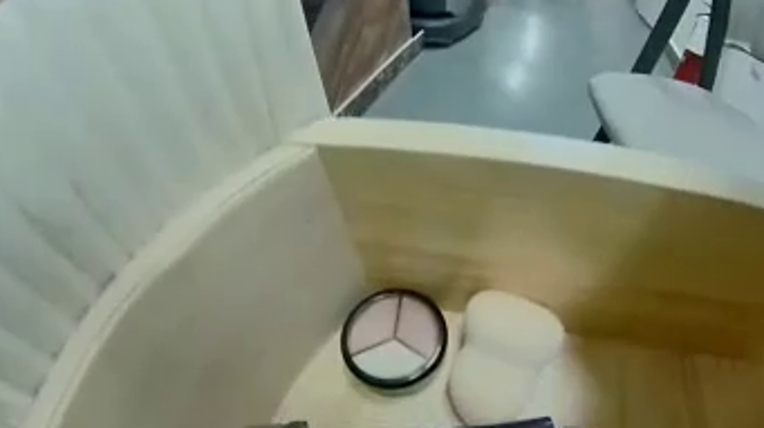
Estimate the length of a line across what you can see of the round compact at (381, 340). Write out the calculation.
Physical span ~ 4.9 cm
Opposite edges: (341, 340), (446, 340)
Apparent span = 446 - 341 = 105 px
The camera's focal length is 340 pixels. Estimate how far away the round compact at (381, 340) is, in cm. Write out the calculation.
Distance from the camera = focal length * physical span / apparent span = 340 * 4.9 / 105 = 15.9 cm
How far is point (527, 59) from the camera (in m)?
1.53
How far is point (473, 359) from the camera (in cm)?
13.2
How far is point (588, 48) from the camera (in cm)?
166.0
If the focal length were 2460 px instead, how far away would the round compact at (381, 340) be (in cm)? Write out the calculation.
Distance from the camera = focal length * physical span / apparent span = 2460 * 4.9 / 105 = 114.8 cm
